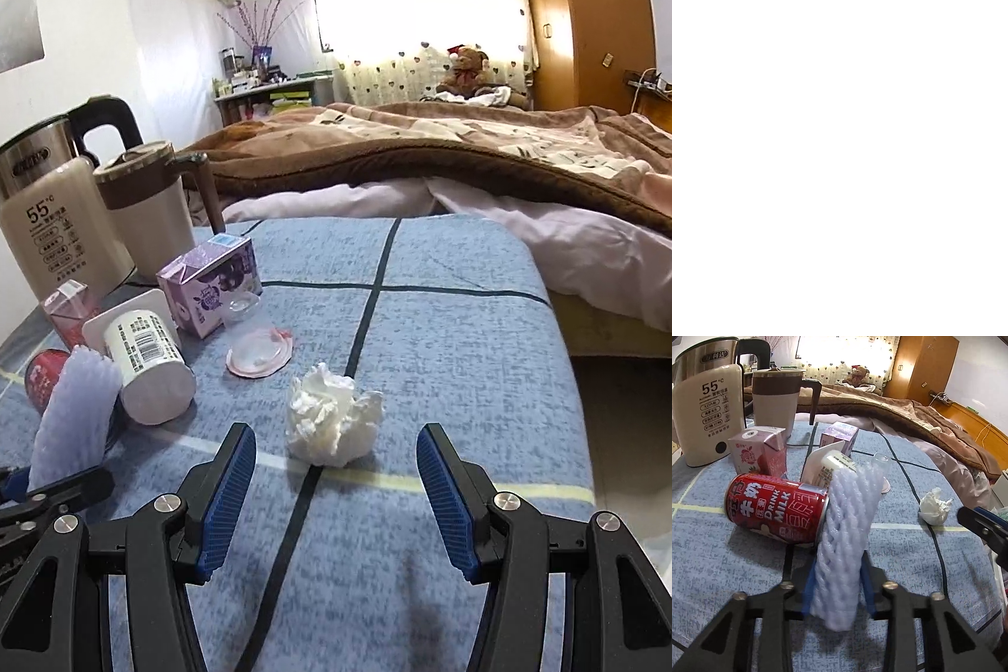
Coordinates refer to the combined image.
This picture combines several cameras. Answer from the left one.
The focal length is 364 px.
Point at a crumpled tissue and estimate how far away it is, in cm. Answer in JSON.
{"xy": [330, 419], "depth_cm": 15.3}
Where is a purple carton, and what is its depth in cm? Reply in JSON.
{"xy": [212, 287], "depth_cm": 24.9}
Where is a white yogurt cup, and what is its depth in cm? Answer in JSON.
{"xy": [150, 362], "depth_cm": 17.8}
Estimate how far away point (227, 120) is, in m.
2.083
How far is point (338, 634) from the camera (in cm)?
10.9
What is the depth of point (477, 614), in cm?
10.5
